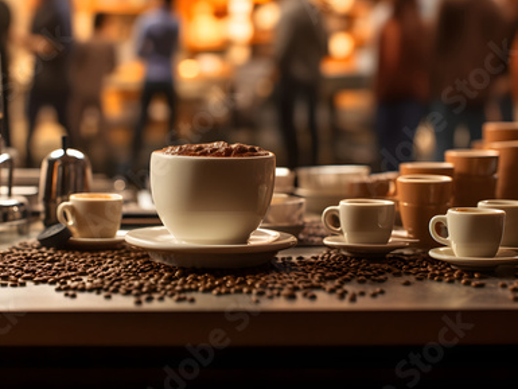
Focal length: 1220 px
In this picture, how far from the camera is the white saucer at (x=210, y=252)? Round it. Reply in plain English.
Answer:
The image puts the white saucer at (x=210, y=252) at a depth of 1.3 m.
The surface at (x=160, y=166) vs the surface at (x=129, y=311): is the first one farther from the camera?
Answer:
yes
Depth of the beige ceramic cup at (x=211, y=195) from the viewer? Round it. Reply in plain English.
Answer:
The beige ceramic cup at (x=211, y=195) appears at a camera distance of 1.3 m.
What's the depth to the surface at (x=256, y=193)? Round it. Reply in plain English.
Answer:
The surface at (x=256, y=193) lies at roughly 1.3 m from the camera.
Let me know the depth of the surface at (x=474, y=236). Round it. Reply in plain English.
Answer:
From where the picture was taken, the surface at (x=474, y=236) is about 1.3 m away.
